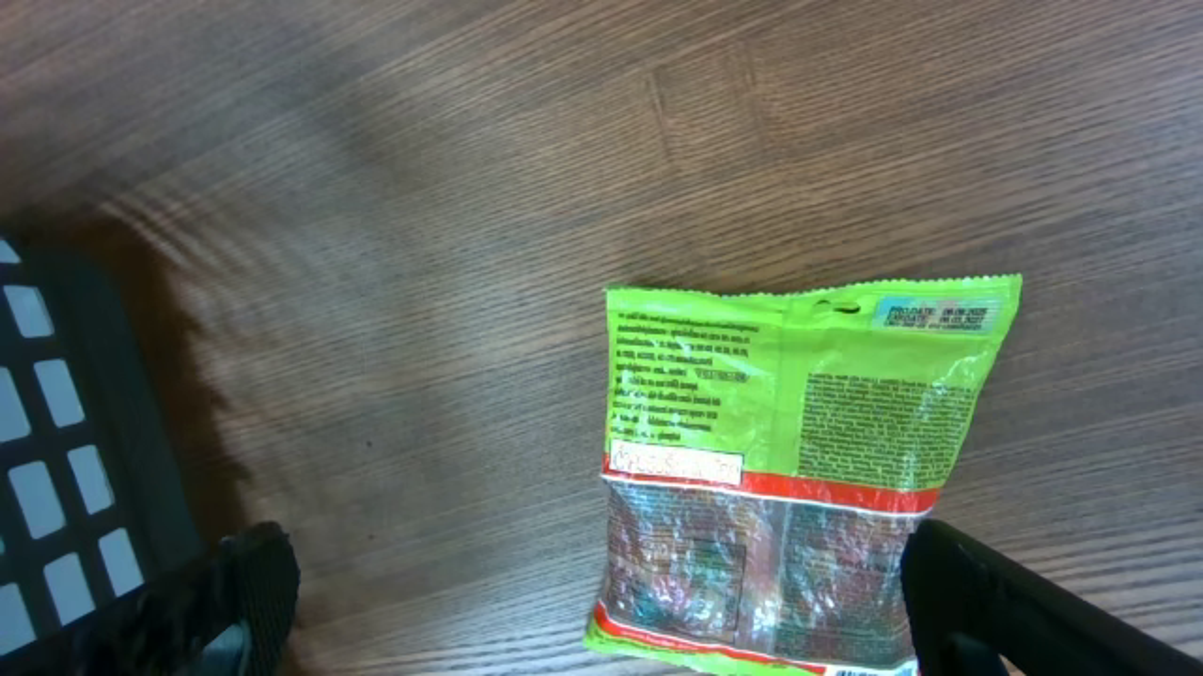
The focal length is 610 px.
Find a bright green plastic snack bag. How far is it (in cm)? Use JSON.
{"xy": [796, 397], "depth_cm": 22.0}
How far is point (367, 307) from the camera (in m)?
0.269
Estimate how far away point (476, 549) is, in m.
0.277
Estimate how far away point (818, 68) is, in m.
0.231
